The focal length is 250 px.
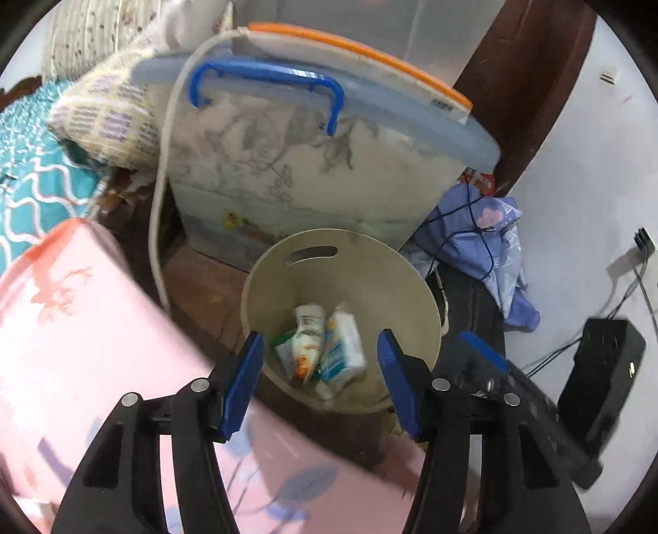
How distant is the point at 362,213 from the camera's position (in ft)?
0.967

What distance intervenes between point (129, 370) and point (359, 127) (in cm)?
29.9

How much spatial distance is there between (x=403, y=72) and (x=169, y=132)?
230 mm

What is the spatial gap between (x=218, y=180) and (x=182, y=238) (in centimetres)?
27.2

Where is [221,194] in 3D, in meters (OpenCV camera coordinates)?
(-0.142, -0.116, 0.322)

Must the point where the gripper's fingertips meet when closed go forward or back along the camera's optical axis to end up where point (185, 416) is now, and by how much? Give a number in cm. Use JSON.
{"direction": "back", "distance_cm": 7.3}

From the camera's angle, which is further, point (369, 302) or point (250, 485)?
point (369, 302)

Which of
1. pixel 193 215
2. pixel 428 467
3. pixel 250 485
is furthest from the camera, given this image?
pixel 193 215

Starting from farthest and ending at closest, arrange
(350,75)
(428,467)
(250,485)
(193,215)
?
1. (193,215)
2. (350,75)
3. (250,485)
4. (428,467)

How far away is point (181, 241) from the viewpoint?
50.3 cm

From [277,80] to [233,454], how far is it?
0.289 meters

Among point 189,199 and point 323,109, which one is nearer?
point 323,109

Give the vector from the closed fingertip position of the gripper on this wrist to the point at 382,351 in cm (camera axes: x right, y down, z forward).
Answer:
(2.7, -0.1, -2.3)

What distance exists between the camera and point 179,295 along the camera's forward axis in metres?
0.439

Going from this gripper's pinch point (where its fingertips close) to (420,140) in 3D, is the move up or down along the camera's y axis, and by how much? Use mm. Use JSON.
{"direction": "up", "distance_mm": 158}

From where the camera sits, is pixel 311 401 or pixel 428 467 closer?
pixel 428 467

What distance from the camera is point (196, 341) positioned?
1.320ft

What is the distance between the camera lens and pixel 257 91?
0.571 feet

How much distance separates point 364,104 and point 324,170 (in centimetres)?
9.5

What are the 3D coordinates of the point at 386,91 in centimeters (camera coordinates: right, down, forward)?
(5.3, -15.4, 16.4)

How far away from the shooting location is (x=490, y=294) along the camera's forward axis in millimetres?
594

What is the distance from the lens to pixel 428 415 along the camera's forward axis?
0.062 metres

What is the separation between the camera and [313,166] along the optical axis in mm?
254

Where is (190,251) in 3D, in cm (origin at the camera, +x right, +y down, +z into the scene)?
(-28.9, -5.4, 49.6)

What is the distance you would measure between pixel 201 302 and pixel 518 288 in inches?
33.08

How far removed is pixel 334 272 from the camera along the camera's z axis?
35.7cm

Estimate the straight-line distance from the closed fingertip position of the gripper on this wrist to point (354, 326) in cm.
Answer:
24.8
